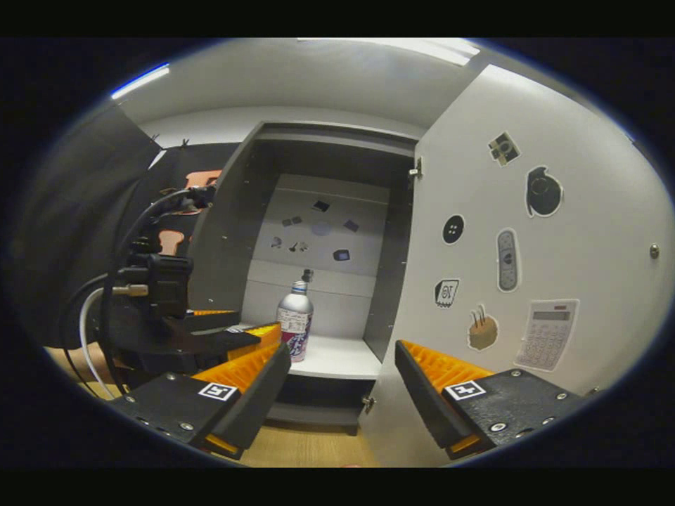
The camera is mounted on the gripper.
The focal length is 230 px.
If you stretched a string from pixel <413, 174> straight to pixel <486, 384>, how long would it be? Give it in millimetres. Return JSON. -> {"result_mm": 449}
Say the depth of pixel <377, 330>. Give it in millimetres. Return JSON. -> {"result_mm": 517}
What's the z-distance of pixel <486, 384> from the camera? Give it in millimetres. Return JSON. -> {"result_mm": 60}
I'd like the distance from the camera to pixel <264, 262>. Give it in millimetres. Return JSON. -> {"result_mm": 663}
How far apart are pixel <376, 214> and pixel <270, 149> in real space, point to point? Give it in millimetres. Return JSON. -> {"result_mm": 409}
